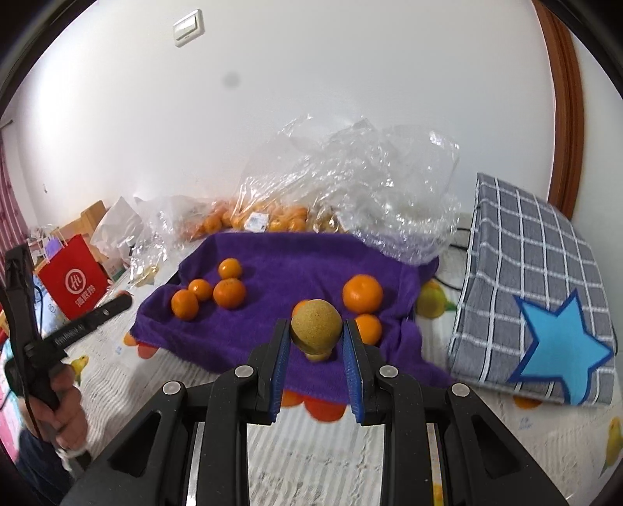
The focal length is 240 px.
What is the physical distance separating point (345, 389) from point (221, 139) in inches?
21.63

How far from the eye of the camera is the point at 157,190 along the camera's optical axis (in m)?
0.60

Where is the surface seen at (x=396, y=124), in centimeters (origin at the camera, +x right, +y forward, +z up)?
(15.0, 37.7, 26.3)

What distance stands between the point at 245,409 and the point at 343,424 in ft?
0.47

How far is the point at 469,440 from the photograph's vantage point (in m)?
0.04

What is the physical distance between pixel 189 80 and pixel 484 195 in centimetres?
65.4

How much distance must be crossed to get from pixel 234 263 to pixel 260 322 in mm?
104

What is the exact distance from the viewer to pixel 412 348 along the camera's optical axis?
181mm

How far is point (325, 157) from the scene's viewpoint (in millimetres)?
400

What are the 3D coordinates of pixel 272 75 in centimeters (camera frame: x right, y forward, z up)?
(-8.7, 36.3, 37.8)

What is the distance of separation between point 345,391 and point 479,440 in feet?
0.46

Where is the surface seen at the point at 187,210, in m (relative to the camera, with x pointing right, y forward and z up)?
(-0.269, 0.443, 0.114)

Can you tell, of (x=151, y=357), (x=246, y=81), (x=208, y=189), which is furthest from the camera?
(x=208, y=189)

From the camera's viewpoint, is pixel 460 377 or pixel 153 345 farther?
pixel 153 345

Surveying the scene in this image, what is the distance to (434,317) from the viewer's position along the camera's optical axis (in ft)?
0.79

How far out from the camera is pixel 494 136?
1.055 ft

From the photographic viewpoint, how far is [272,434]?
6.58 inches

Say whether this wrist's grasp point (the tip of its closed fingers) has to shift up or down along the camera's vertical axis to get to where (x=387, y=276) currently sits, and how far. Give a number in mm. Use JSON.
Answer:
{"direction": "up", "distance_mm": 23}

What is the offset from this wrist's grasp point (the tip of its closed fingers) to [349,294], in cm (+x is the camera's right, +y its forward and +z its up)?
(3.4, 11.7, 0.6)

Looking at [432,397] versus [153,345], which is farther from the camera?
[153,345]

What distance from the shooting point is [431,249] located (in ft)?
0.85

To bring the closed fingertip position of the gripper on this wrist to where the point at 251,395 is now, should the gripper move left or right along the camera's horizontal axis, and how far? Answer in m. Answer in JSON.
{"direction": "left", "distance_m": 0.023}

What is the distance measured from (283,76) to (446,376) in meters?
0.53

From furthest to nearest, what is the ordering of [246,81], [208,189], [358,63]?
1. [208,189]
2. [246,81]
3. [358,63]

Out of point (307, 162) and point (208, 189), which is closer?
point (307, 162)

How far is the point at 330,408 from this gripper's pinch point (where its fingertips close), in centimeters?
10.4

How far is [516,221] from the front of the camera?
24.9 centimetres
